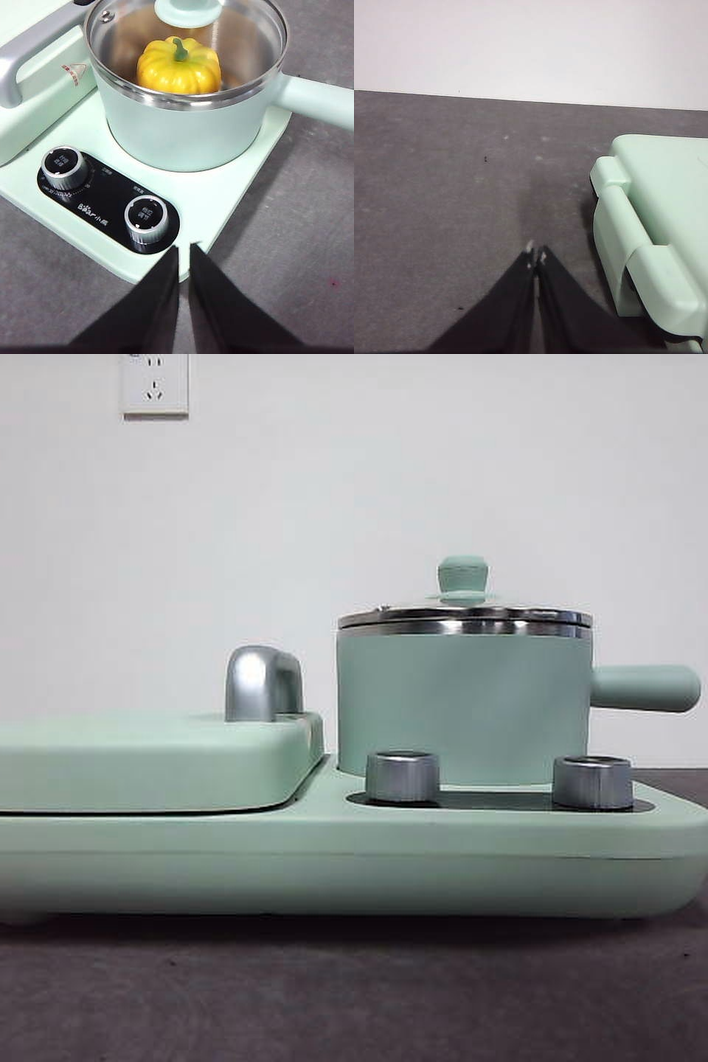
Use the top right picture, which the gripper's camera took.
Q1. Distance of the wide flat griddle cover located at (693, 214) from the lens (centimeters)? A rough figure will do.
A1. Estimated at 23cm.

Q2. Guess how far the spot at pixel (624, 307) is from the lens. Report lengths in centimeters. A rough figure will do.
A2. About 25cm.

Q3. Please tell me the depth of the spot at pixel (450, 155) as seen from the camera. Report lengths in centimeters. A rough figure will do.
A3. About 46cm from the camera.

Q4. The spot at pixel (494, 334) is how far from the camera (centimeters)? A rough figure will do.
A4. It's 7cm away.

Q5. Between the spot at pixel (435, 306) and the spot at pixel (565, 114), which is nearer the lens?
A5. I'd say the spot at pixel (435, 306).

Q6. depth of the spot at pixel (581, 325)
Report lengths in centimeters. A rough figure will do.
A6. The depth is 7cm.

